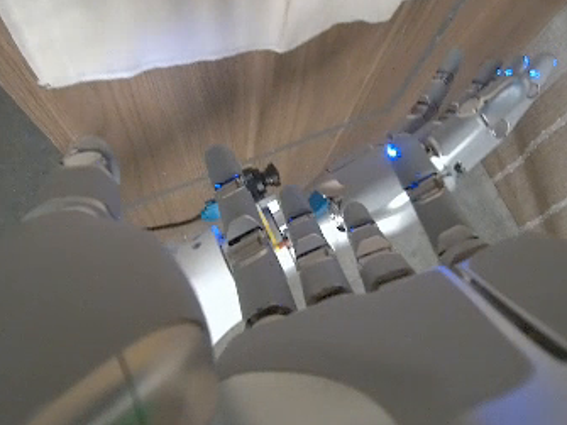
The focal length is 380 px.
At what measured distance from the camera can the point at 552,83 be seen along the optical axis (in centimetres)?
66.3

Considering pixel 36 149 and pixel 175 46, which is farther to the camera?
pixel 36 149

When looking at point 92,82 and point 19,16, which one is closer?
point 19,16

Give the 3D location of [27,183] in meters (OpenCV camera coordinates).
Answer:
(-0.545, -0.057, 0.767)

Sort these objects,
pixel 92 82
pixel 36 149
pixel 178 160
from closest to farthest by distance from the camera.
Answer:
pixel 92 82
pixel 178 160
pixel 36 149

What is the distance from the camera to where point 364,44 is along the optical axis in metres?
0.441

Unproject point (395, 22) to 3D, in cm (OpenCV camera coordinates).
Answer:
(12.4, -19.6, 42.6)

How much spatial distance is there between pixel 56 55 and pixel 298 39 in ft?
0.684

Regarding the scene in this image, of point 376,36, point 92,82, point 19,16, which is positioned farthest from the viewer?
point 376,36

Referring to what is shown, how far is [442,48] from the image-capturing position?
541 mm

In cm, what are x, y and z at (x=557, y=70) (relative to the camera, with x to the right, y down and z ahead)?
(45.0, -21.7, 64.5)

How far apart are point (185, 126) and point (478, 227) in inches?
28.02

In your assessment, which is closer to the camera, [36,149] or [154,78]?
[154,78]

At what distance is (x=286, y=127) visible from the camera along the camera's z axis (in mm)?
545

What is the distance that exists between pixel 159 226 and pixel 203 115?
1.033 ft

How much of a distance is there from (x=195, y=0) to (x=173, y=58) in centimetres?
5.4

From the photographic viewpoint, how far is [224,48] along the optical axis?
1.102ft

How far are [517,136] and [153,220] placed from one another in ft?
2.328

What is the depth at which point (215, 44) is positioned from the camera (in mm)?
327

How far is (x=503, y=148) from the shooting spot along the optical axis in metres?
0.803

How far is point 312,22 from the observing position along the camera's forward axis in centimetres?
34.9

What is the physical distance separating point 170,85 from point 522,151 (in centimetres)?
70.8

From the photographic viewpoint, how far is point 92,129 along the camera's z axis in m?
0.360
